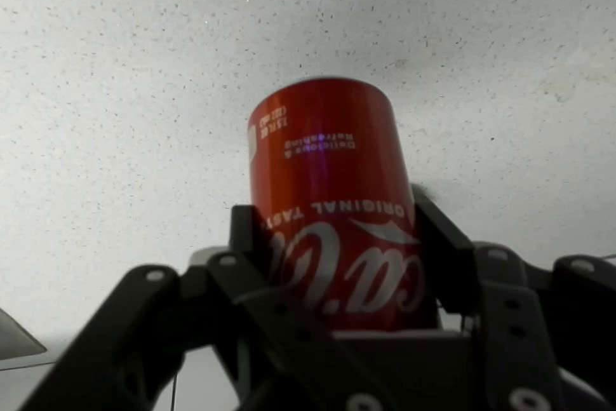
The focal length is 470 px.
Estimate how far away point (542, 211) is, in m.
0.491
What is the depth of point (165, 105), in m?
0.397
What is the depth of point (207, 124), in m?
0.411
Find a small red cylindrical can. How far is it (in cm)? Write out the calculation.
Pixel: (333, 197)
Endpoints: (262, 227), (411, 195)
Apparent size = √((411 − 262)² + (227 − 195)²) = 152 px
True size ≈ 5.1 cm
Depth = focal length × true size ÷ apparent size = 470 × 5.1 ÷ 152 = 15.8 cm
